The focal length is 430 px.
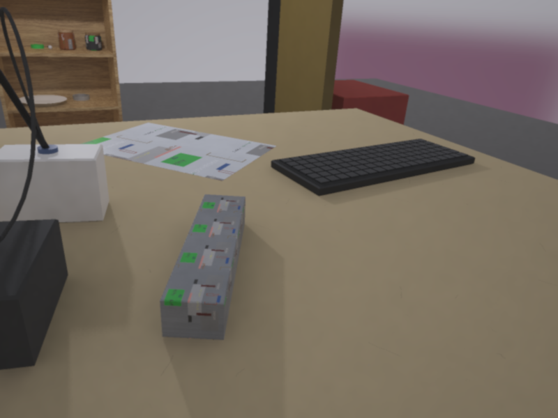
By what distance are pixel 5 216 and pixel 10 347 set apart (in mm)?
235

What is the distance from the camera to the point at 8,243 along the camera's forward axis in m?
0.331

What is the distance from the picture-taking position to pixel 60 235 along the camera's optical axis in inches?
14.86

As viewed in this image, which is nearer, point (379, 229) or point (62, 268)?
point (62, 268)

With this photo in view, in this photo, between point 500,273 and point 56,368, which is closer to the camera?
point 56,368

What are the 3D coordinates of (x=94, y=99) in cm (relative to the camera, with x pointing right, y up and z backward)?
(-113.6, 67.2, -263.7)

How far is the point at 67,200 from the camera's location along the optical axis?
479 mm

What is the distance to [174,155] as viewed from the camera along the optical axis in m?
0.727

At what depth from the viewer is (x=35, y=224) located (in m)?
0.360

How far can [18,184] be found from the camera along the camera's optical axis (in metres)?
0.460

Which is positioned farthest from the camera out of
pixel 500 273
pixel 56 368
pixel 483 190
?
pixel 483 190

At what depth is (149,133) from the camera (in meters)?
0.838

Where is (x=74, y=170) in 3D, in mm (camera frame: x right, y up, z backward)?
(-223, 42, -467)

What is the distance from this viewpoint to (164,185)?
60.8 centimetres

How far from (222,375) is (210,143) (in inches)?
22.19

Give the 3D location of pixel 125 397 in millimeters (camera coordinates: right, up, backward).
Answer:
(-101, -124, -282)

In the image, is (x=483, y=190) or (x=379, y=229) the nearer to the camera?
(x=379, y=229)

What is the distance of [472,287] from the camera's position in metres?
0.423

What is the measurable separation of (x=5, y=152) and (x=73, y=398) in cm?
31.3

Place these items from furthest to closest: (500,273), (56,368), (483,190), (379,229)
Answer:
(483,190) → (379,229) → (500,273) → (56,368)

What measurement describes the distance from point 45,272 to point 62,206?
6.68 inches

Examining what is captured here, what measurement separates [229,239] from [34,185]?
231 millimetres

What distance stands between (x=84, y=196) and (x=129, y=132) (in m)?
0.385
